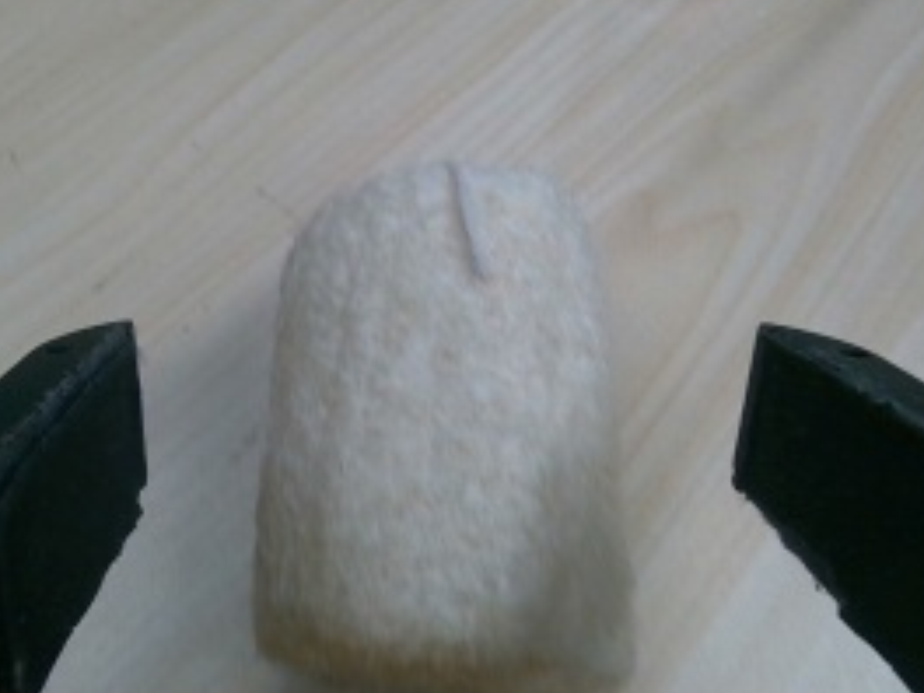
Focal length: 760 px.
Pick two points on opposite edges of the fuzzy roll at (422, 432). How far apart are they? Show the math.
Actual size: about 5.7 cm
Edges: (267, 432), (614, 432)
Size in the image = 614 - 267 = 347 px
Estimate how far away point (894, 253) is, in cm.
19.2
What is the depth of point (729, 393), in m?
0.176
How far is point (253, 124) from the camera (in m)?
0.219
